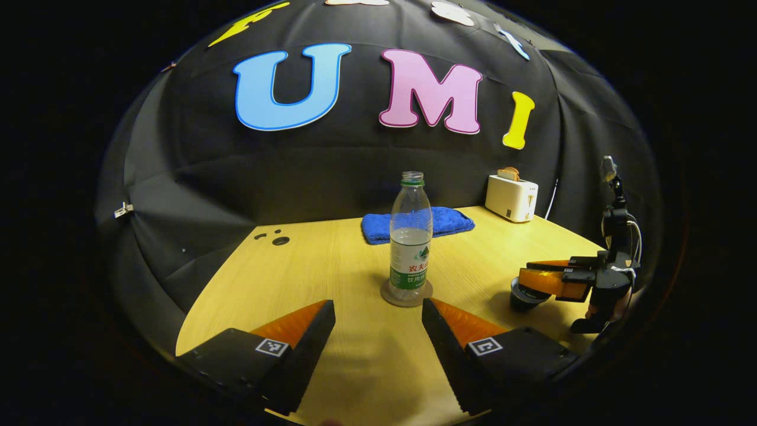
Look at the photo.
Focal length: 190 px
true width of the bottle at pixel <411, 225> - 5.5 cm
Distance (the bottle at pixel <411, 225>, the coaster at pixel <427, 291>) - 15.6 cm
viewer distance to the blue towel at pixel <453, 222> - 54.8 cm
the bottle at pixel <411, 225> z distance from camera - 23.8 cm
